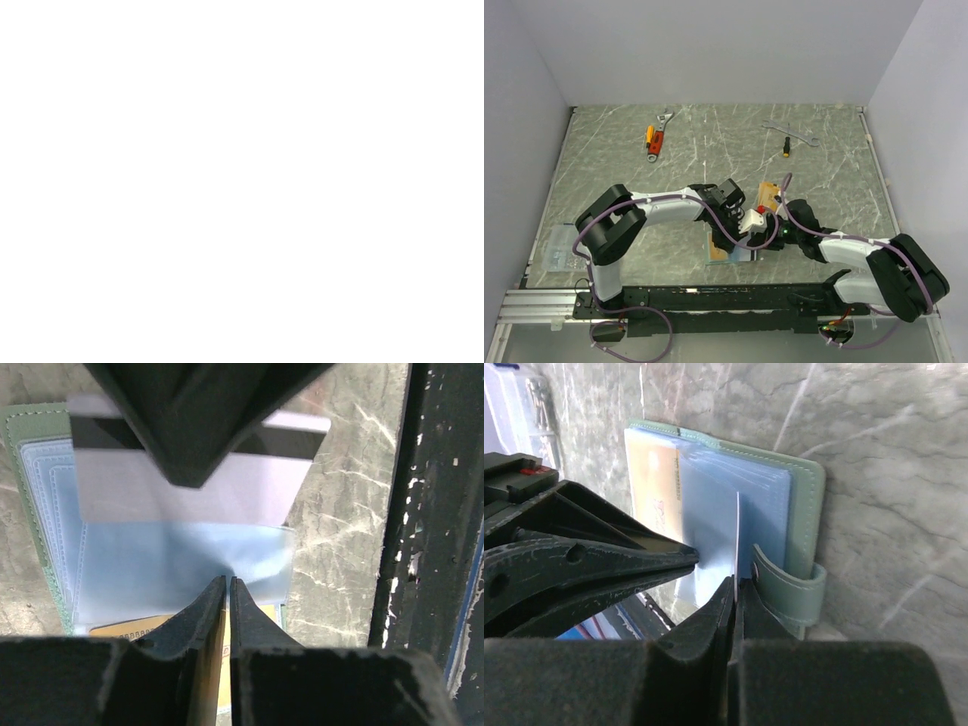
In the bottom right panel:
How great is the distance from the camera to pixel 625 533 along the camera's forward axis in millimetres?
182

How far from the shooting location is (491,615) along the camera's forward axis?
0.10m

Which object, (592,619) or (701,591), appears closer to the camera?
(701,591)

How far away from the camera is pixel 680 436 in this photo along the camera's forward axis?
18.5 centimetres

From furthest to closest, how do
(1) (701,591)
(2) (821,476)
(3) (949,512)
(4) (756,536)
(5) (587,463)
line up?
(5) (587,463), (1) (701,591), (4) (756,536), (2) (821,476), (3) (949,512)

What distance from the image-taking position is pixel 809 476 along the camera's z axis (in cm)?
11.9

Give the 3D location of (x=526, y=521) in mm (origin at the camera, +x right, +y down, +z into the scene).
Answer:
(-76, -8, 130)

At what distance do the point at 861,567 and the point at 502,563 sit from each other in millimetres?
116

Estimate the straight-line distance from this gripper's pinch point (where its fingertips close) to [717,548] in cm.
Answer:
3.3

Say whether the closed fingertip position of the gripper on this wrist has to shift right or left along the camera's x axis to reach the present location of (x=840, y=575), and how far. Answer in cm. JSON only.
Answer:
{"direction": "right", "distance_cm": 3.9}

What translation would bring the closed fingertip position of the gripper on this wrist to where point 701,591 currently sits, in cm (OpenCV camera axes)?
(-2.1, 1.2, 6.3)

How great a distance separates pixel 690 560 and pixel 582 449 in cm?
24.3

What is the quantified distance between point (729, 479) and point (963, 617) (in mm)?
105

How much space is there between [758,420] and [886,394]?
57 millimetres

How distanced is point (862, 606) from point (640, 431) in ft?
0.52

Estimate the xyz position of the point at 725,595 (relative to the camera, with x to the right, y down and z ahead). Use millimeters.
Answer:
(0, 18, 117)

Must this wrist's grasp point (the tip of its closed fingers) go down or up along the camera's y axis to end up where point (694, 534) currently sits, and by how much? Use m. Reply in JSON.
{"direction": "up", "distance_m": 0.023}

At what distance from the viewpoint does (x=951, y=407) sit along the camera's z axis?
0.266ft

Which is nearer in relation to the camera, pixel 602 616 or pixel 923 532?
pixel 923 532

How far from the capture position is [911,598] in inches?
4.09

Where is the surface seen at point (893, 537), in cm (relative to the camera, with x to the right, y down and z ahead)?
(5.5, -0.2, 10.4)

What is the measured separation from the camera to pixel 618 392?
0.25 meters

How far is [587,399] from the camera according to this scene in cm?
30.5

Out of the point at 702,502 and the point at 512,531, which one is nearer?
the point at 512,531

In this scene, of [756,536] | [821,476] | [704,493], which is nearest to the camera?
[821,476]

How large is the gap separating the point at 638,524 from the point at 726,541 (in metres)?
0.05

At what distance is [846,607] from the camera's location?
127 mm
